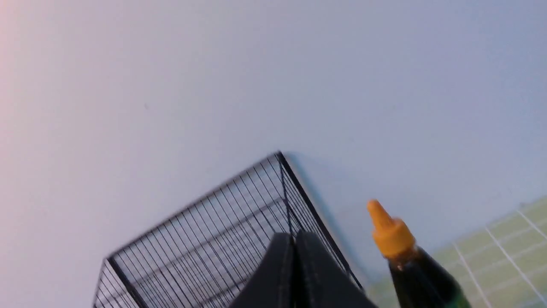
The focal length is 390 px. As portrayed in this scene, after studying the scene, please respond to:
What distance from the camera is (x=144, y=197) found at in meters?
0.62

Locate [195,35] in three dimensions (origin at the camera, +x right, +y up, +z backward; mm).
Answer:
(-118, 171, -532)

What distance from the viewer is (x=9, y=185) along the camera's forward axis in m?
0.63

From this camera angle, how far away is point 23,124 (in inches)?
23.32

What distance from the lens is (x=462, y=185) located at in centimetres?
57.0

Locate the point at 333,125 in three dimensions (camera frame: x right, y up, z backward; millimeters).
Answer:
(74, 52, -559)

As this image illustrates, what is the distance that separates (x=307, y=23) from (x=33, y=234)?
56.7 cm

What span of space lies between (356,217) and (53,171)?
19.03 inches

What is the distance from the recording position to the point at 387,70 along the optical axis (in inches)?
20.89

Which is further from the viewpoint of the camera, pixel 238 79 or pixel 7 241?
pixel 7 241

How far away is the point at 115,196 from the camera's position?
62.5 cm

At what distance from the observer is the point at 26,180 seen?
62.5cm

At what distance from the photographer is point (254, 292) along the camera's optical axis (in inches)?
3.19

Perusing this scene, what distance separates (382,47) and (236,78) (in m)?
0.20

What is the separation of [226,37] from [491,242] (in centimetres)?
44.8

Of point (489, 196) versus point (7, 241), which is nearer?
point (489, 196)

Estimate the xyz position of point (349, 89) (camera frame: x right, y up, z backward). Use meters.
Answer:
(0.095, 0.100, -0.542)

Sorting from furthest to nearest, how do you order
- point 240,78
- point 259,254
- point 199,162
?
1. point 259,254
2. point 199,162
3. point 240,78

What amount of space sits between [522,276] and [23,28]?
71.0 cm

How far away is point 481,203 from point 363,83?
0.825 ft

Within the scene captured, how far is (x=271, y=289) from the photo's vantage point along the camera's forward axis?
82 millimetres

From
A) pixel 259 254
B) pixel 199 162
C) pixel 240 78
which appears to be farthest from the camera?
pixel 259 254

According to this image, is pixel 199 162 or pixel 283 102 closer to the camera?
pixel 283 102
